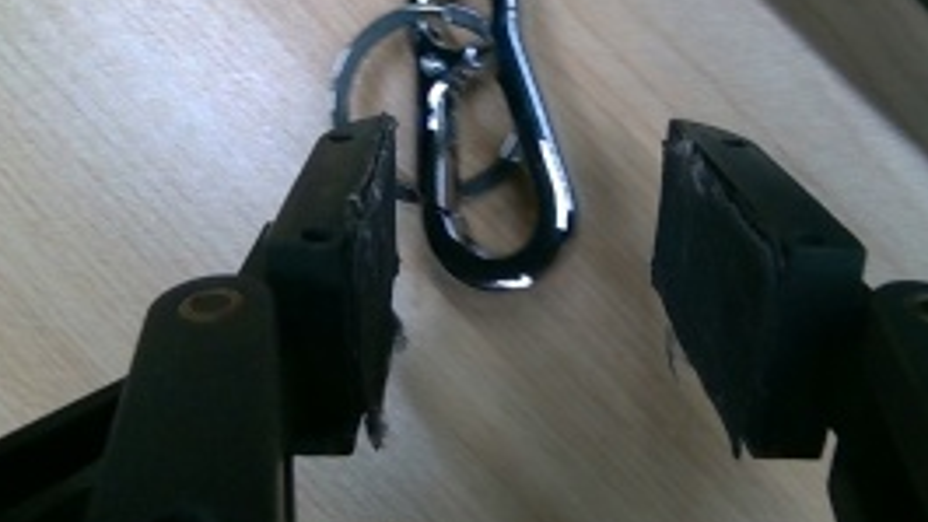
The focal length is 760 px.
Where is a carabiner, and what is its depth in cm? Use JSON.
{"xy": [449, 61], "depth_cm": 11.3}
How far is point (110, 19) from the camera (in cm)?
12.2
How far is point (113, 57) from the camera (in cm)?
12.2
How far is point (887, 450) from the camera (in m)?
0.06
